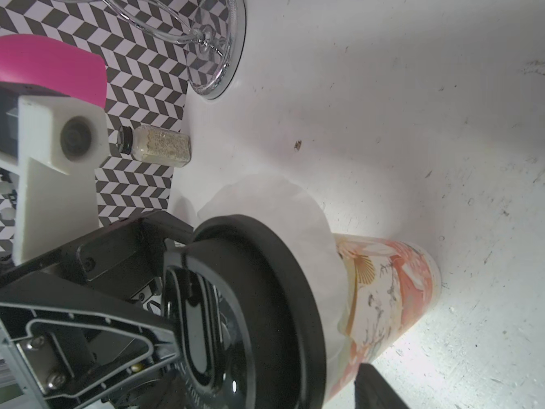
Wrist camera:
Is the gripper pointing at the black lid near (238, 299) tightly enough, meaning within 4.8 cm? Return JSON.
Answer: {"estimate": true}
